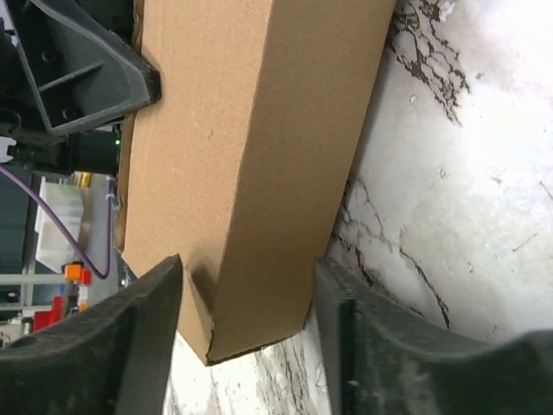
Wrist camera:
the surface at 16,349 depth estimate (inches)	2.5
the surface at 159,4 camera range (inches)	6.5
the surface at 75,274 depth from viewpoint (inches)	33.7
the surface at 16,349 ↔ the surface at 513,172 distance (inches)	4.8
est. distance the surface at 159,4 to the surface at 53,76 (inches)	3.0
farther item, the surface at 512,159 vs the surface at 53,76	surface at 53,76
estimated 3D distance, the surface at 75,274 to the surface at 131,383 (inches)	34.6
